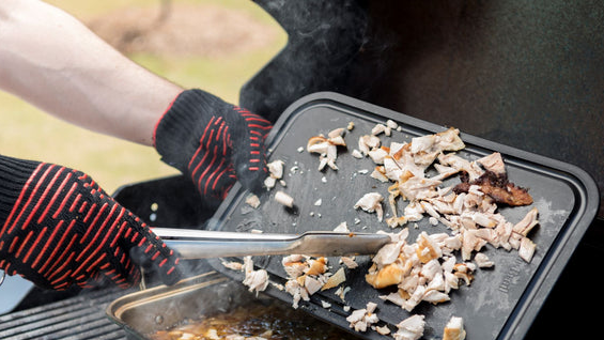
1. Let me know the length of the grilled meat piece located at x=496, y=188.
7.9 cm.
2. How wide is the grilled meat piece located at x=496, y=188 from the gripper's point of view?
2.9 cm.
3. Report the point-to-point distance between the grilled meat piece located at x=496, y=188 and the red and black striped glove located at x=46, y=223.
46.8 cm.
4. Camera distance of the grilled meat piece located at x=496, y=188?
114.1 cm.
